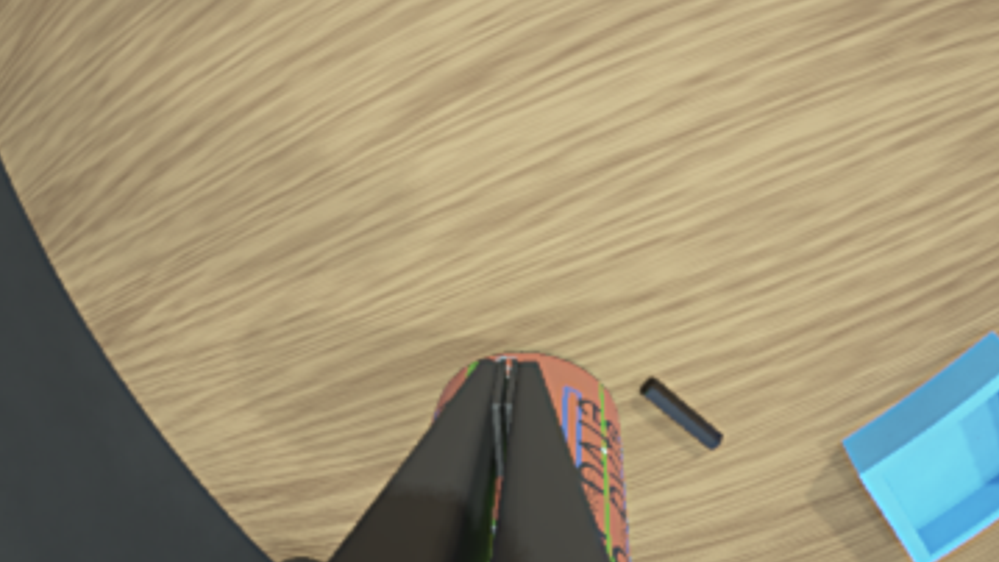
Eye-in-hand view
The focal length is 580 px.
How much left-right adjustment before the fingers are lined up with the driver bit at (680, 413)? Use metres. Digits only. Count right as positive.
0.05
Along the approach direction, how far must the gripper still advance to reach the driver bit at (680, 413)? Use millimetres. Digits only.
62
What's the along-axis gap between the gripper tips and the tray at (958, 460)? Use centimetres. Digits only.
6
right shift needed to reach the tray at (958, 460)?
yes
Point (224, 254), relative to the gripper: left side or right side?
left
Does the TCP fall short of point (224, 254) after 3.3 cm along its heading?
yes
